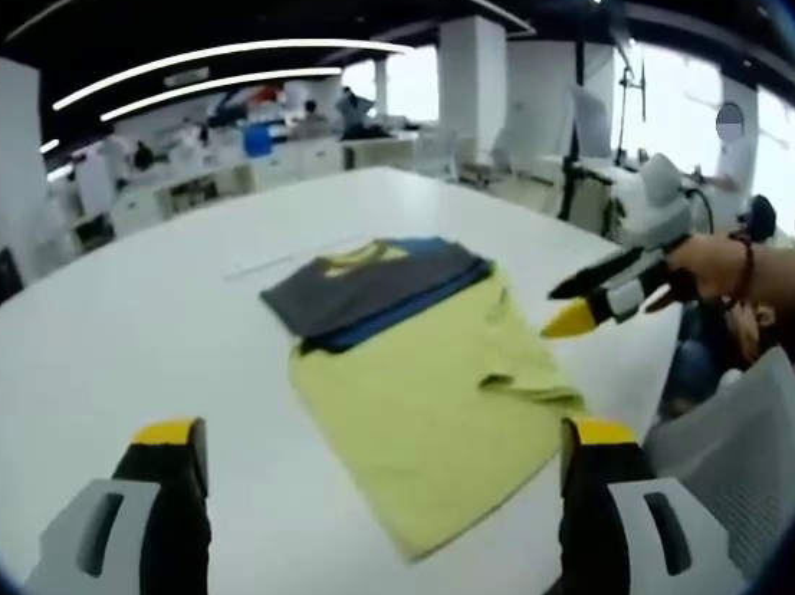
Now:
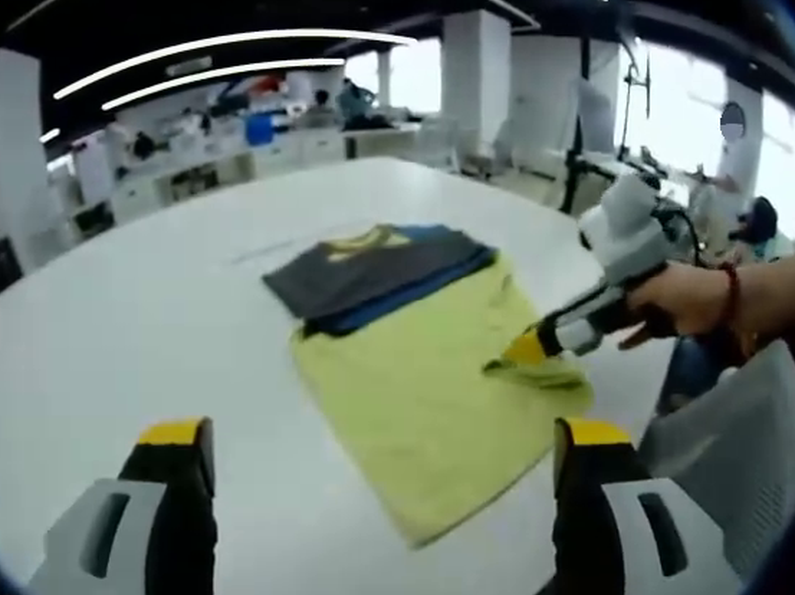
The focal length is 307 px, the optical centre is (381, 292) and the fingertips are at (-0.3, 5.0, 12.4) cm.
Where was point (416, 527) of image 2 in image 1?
[412, 541]
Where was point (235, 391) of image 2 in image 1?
[232, 407]
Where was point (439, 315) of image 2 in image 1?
[435, 330]
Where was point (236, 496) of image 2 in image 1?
[233, 509]
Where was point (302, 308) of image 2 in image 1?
[300, 325]
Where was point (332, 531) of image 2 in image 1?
[329, 544]
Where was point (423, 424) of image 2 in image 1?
[419, 440]
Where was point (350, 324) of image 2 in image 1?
[347, 340]
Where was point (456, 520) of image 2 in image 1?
[452, 534]
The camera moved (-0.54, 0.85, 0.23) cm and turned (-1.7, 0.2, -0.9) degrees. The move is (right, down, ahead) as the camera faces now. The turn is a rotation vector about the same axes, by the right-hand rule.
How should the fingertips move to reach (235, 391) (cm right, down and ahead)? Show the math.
Same point in image 1: (232, 407)
Lens distortion: too large to triangulate
Depth ≈ 26.0 cm
Right of the camera ≈ -14.1 cm
Down from the camera ≈ 9.5 cm
From the fingertips = (right, down, depth) − fingertips = (-14.1, 9.5, 26.0) − (-0.3, 5.0, 12.4) = (-13.8, 4.5, 13.6) cm
Would closing now pinch that exact spot? no
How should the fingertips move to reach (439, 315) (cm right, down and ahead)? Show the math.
Same point in image 1: (435, 330)
Lens distortion: small
Without the rotation = (435, 330) rotated by (1.7, -0.2, 0.9) degrees = (433, 322)
Parallax in y = 322 − 315 = 7 px, too small to triangulate
Depth ≈ 35.0 cm
Right of the camera = (x − centre x) × depth ÷ focal length = (439 − 381) × 35.0 ÷ 307 = 6.6 cm
Down from the camera = (y − centre y) × depth ÷ focal length = (315 − 292) × 35.0 ÷ 307 = 2.6 cm
From the fingertips = (right, down, depth) − fingertips = (6.6, 2.6, 35.0) − (-0.3, 5.0, 12.4) = (6.9, -2.4, 22.6) cm
Would closing now pinch that exact spot? no
